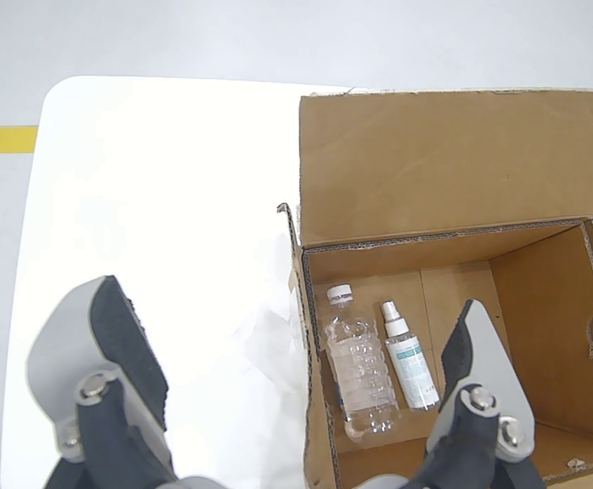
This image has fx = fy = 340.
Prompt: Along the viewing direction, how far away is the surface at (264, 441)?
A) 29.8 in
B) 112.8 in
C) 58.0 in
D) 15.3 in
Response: D

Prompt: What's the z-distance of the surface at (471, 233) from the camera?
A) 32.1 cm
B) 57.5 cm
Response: A

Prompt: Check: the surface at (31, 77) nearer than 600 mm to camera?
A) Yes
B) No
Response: B

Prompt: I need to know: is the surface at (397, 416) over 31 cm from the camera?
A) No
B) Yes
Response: B

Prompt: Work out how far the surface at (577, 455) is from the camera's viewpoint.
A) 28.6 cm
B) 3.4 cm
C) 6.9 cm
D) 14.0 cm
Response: A

